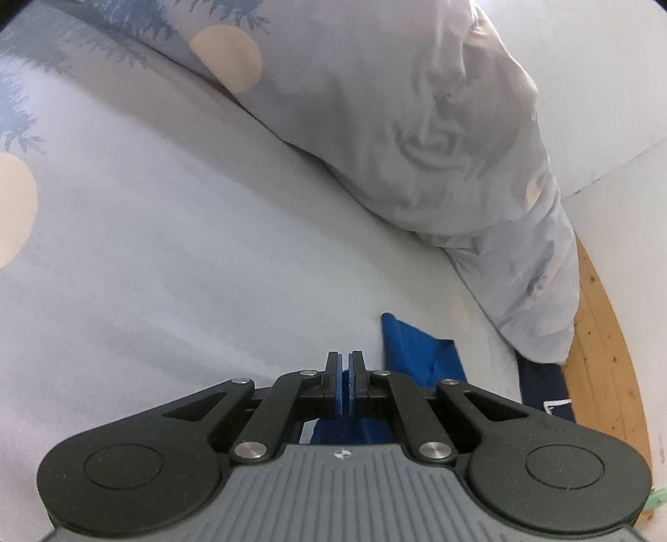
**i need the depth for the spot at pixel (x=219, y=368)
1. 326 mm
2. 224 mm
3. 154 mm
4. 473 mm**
3. 154 mm

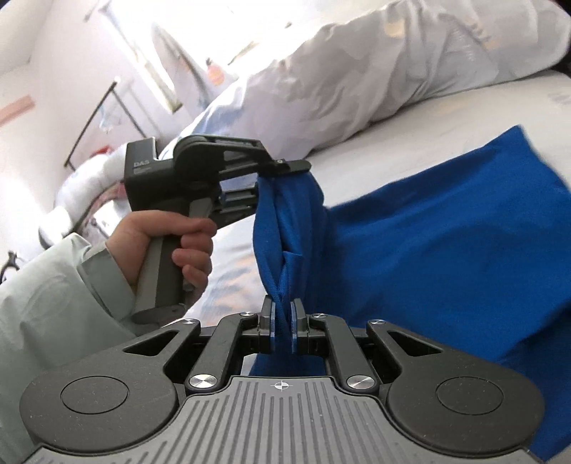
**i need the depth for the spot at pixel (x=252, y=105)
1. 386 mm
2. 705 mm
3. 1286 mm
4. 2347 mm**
2. 705 mm

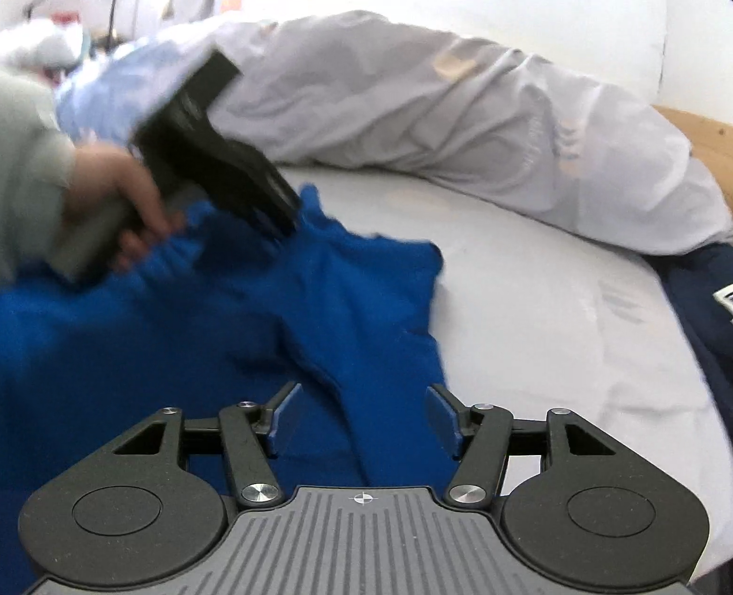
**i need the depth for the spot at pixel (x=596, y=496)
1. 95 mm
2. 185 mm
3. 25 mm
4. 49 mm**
4. 49 mm

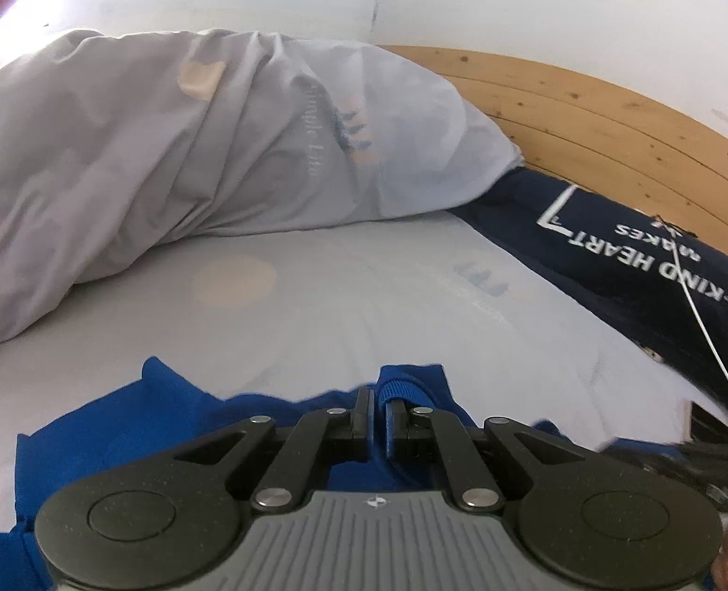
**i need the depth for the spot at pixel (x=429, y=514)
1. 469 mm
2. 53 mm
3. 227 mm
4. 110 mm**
2. 53 mm

